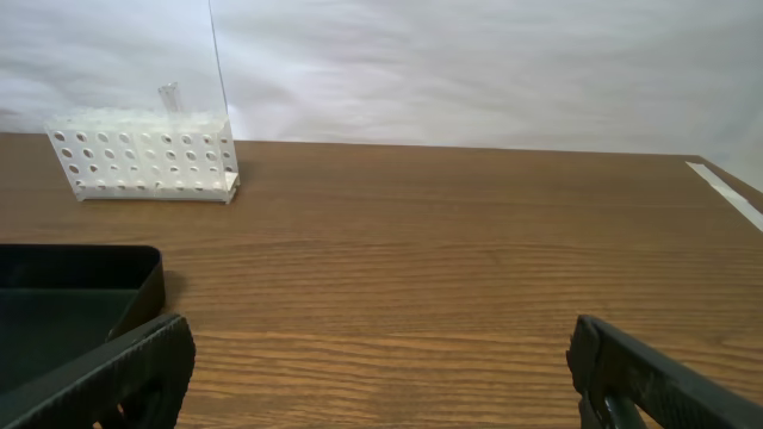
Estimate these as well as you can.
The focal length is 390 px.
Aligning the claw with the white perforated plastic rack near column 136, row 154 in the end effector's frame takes 27.5 cm left and 6.7 cm down.
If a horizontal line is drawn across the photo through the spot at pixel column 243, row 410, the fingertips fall above it.
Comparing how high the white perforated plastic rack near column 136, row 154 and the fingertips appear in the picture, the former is higher.
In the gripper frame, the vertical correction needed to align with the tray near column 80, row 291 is 13.9 cm down.
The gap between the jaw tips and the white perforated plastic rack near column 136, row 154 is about 43.7 cm.
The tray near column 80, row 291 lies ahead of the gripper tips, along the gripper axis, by 18.5 cm.
